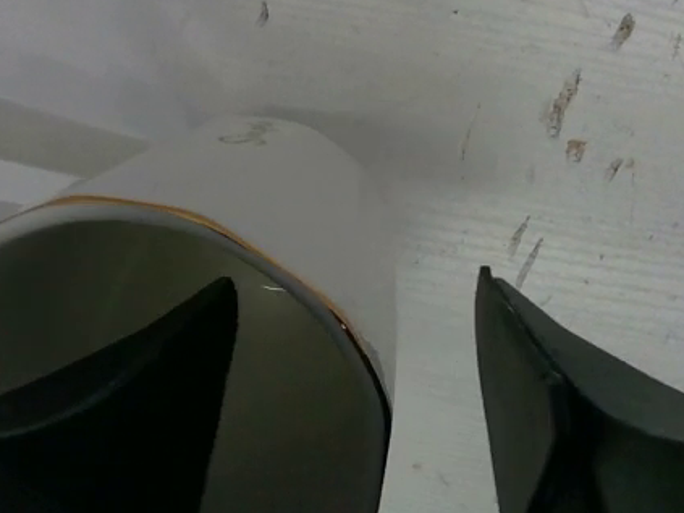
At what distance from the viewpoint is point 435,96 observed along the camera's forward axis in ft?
0.624

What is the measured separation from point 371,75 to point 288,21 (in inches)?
1.16

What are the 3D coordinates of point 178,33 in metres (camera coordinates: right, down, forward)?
(-0.050, -0.069, 0.194)

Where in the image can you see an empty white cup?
[267,238]

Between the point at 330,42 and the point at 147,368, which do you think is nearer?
the point at 147,368

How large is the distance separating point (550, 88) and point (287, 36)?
0.082 m

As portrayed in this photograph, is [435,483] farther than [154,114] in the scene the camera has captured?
Yes

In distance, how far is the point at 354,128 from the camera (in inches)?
7.79

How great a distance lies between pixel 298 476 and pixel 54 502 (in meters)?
0.073

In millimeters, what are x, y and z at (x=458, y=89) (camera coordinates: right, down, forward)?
(36, -51, 188)

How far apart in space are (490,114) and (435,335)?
0.080 m

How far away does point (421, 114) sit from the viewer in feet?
0.633

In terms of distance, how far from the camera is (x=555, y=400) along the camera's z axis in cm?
8.7

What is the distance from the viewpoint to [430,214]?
0.205 m

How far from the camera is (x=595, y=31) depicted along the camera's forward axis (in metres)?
0.176

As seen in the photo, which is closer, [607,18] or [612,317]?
[607,18]

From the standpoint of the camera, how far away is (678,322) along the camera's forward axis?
0.208 meters

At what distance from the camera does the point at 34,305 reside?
0.469ft
